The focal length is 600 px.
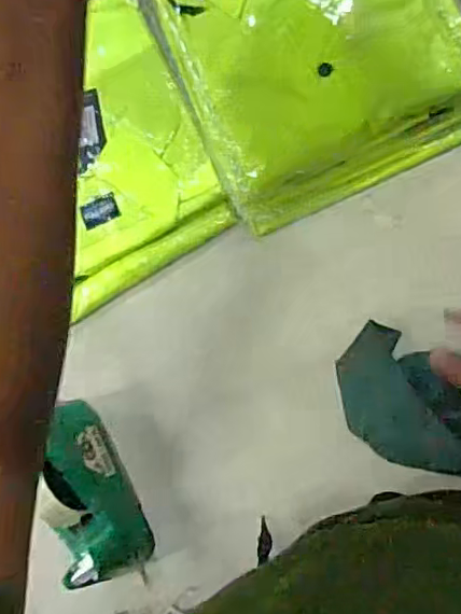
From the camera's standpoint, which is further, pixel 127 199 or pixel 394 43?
pixel 127 199

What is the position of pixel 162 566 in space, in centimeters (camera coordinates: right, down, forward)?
(-7.5, 29.3, 73.0)

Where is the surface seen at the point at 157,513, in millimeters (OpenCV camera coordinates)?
(-82, 237, 738)

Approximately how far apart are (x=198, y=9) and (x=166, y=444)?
0.50 metres

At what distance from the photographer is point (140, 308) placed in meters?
0.74

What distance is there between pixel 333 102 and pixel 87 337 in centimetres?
39.4

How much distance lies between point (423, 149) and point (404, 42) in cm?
12.0

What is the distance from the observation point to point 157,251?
72.8cm

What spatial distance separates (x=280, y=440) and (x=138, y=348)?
0.20 m

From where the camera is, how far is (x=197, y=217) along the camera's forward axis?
720 mm

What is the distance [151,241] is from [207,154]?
0.405 ft

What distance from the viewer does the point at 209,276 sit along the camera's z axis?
0.72 m

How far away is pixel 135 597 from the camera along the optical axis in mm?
760

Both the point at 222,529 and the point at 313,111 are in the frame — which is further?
the point at 222,529

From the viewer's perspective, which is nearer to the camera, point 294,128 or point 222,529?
point 294,128

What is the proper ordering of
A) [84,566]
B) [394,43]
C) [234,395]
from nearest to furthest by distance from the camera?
[394,43], [84,566], [234,395]

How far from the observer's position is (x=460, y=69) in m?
0.58

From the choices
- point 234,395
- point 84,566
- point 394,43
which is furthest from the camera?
point 234,395

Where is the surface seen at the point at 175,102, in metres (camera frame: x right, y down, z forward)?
(-0.067, -0.250, 0.735)

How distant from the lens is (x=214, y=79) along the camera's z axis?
26.17 inches

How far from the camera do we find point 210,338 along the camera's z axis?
0.73m

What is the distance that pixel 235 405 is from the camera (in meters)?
0.72

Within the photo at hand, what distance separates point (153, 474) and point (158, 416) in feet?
0.22
